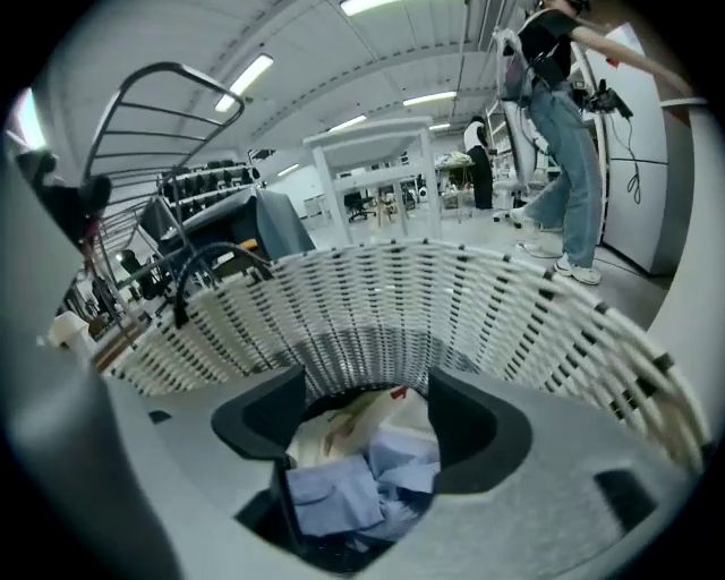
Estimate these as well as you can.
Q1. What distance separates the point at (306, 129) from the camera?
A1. 3.657 meters

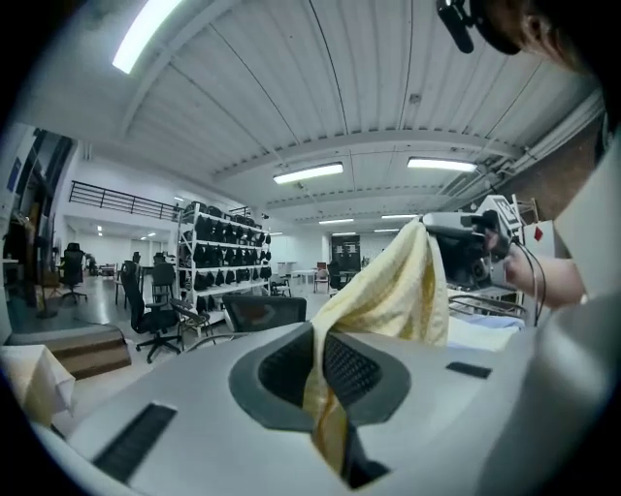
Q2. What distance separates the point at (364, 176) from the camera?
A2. 2.942 meters

